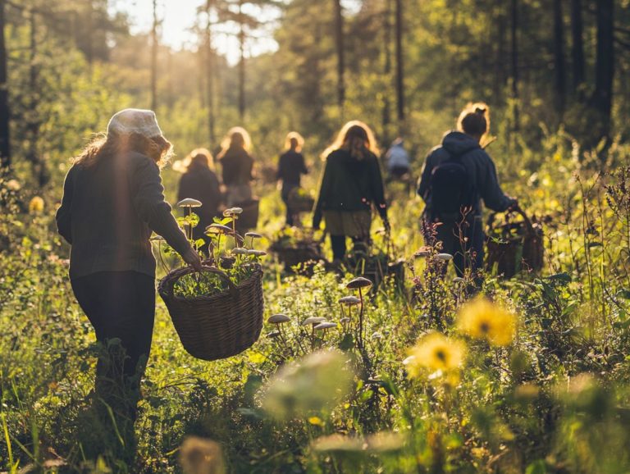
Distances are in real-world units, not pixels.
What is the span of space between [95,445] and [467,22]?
1271 inches

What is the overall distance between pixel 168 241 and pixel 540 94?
1297 inches

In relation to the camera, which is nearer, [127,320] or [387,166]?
[127,320]

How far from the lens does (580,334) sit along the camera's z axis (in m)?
4.16

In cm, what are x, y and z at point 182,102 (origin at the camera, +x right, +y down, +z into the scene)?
(-1077, -1091, 5725)

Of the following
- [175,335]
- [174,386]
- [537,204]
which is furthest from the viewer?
[537,204]

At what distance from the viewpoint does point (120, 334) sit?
14.6 ft

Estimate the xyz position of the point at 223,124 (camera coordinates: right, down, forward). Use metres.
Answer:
(-5.52, -6.81, 42.50)

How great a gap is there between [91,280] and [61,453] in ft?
3.43

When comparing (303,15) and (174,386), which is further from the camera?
(303,15)

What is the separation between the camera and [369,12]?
37438 mm

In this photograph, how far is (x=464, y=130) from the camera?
20.9ft

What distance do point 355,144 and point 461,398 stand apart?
14.8 feet

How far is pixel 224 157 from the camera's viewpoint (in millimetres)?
11734

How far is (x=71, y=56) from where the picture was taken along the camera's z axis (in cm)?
2247

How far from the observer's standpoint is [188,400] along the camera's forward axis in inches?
178

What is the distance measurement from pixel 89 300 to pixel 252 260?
1068 mm

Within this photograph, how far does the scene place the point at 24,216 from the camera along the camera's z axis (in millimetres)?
11461

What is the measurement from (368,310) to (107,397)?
226cm

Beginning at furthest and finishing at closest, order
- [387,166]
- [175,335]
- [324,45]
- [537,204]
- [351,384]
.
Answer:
[324,45] > [387,166] > [537,204] > [175,335] > [351,384]

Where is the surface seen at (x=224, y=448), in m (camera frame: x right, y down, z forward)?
(-0.48, 1.13, 3.76)

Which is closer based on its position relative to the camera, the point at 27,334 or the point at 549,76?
the point at 27,334

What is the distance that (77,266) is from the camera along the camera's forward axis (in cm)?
445
